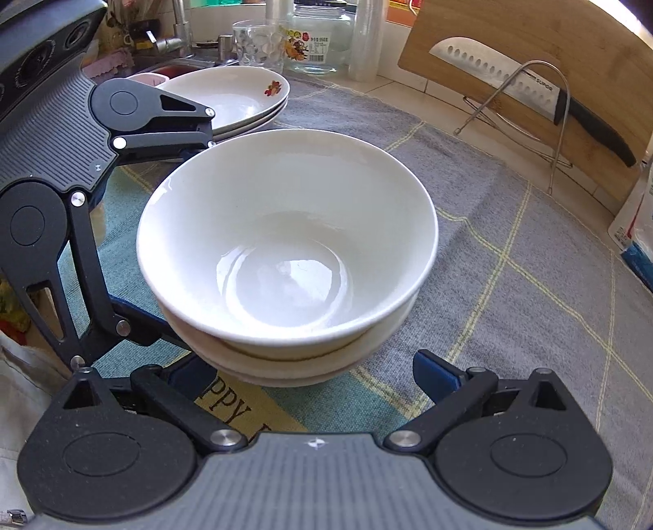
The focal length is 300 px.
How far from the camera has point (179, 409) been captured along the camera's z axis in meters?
0.065

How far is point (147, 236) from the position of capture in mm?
97

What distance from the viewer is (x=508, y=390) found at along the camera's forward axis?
7.5 centimetres

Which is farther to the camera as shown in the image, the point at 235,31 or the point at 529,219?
the point at 235,31

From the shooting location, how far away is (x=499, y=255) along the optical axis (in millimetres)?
222

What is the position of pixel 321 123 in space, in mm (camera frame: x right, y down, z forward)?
(6, -171, 301)

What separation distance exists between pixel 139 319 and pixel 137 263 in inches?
3.49

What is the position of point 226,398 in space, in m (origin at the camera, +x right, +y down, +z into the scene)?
(-0.049, 0.065, 0.152)

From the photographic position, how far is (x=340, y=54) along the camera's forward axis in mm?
387

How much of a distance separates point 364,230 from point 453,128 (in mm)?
317

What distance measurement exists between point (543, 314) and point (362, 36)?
0.439 meters

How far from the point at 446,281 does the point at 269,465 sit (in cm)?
18.8

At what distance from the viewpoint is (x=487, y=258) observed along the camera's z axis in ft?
0.715

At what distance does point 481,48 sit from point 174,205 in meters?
0.391

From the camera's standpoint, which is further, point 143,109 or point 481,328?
point 481,328

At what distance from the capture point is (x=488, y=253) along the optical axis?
0.221m

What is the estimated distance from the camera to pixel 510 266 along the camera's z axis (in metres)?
0.216

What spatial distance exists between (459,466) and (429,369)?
6.8cm

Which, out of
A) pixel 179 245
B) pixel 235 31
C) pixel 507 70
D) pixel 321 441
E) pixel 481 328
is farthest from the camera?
pixel 235 31

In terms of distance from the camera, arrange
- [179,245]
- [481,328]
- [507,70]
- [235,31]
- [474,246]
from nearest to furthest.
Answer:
1. [179,245]
2. [481,328]
3. [474,246]
4. [507,70]
5. [235,31]

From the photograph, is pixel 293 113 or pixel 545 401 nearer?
pixel 545 401

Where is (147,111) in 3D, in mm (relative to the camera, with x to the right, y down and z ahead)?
(-96, -96, 134)

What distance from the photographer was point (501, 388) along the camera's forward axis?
0.077 meters
